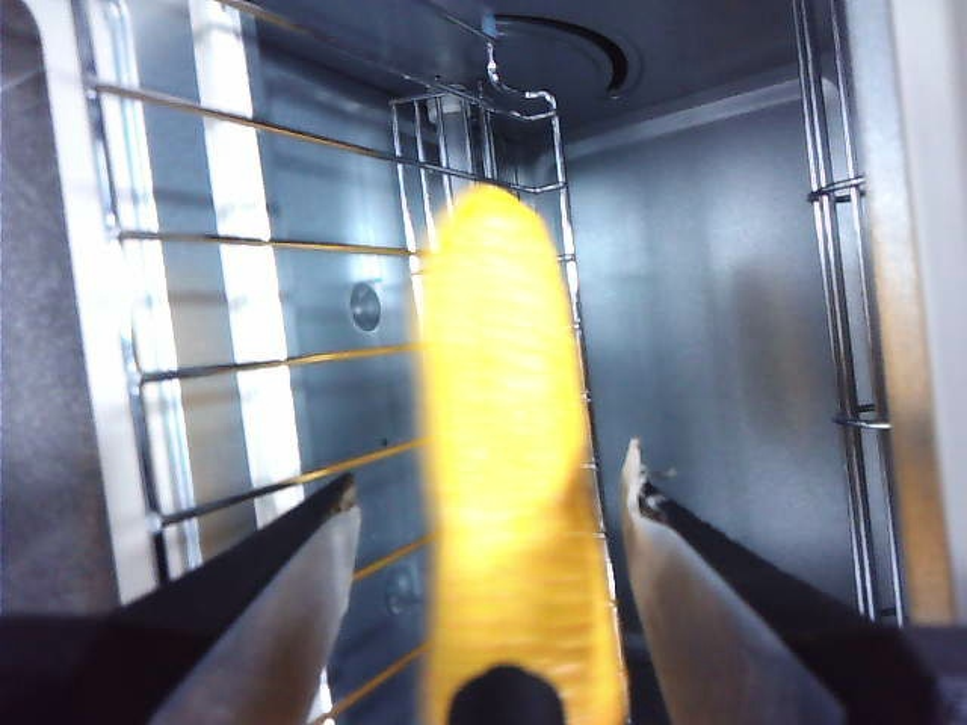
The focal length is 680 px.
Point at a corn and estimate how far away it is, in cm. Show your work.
Position in the image: (508, 453)
Edge pixels: (425, 456), (588, 454)
Apparent span = sqrt((588 - 425)^2 + (456 - 454)^2) = 163 px
Physical span ≈ 4.2 cm
Depth = focal length * physical span / apparent span = 680 * 4.2 / 163 = 17.5 cm
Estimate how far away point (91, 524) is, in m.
0.17
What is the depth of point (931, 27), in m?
0.12
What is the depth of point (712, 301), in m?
0.32
